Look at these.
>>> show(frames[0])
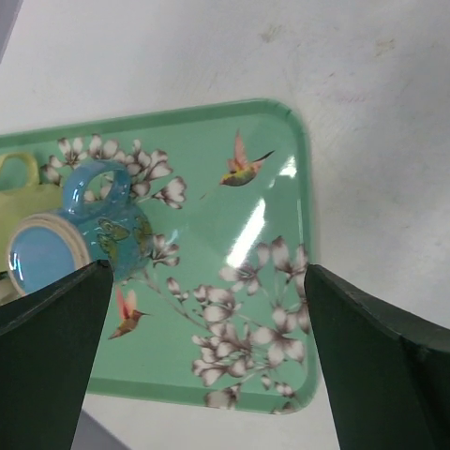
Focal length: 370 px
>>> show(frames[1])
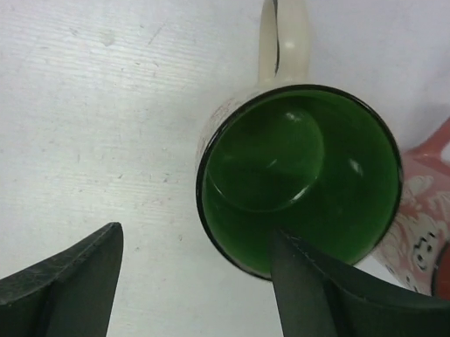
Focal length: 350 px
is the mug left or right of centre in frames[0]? left
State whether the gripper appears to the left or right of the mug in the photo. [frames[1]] left
